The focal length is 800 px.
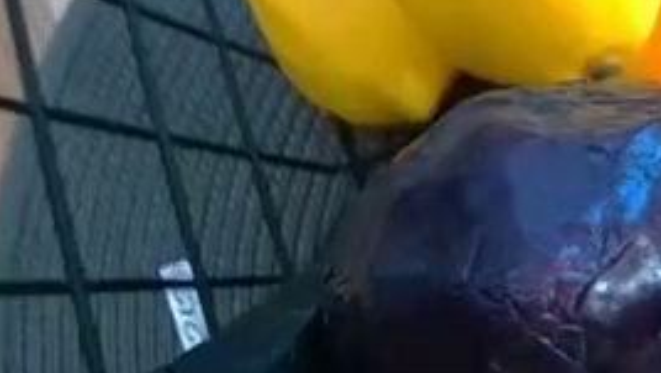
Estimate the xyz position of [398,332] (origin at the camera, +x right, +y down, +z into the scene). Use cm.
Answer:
(0.7, 1.4, 7.8)

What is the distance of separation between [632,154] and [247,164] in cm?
15.4

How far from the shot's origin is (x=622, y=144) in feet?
0.256

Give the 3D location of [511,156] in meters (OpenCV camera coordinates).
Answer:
(0.019, -0.003, 0.080)

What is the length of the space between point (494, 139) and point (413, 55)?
0.087 metres

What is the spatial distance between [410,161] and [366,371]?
0.023 meters

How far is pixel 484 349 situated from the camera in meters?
0.071

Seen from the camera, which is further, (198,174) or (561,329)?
(198,174)

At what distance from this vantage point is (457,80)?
0.173m

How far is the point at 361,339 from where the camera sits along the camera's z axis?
0.083 m

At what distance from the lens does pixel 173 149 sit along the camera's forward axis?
9.01 inches

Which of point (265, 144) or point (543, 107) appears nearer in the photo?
point (543, 107)

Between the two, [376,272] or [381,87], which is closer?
[376,272]

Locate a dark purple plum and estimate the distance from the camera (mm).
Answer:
(598,339), 68 mm

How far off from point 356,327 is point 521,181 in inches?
0.90

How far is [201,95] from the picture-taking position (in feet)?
0.755

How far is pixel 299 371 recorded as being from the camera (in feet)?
0.270

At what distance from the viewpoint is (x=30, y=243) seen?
23.8cm
